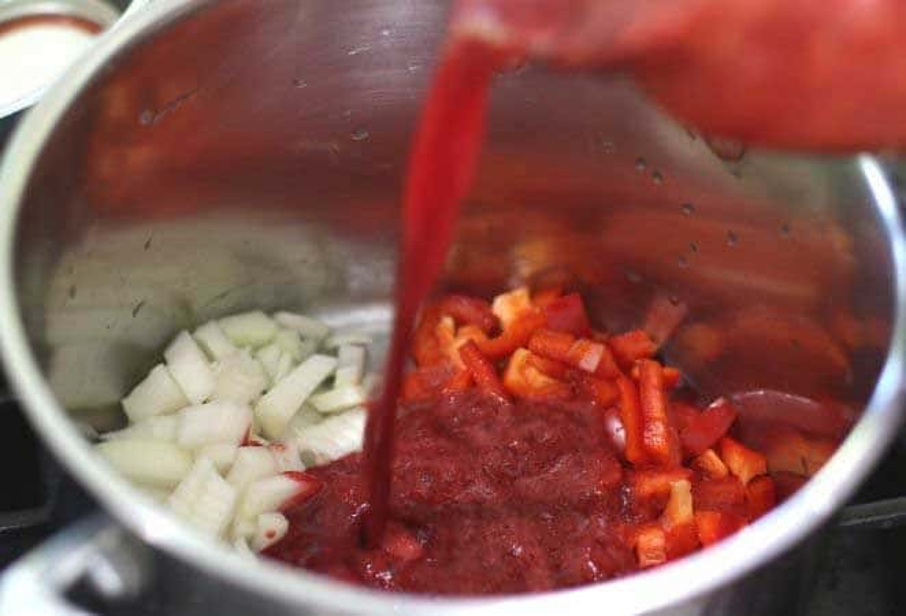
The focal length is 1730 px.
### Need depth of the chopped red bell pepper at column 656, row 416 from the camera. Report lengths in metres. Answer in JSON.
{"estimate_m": 0.380}

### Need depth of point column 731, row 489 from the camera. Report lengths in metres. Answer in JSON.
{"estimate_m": 0.373}

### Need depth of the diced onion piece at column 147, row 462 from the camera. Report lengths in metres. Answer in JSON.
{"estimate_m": 0.357}

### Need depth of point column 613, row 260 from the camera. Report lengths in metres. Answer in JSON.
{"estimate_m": 0.402}

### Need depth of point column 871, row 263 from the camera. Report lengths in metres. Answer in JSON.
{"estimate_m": 0.333}

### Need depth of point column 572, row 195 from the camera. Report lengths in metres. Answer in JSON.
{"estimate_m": 0.392}

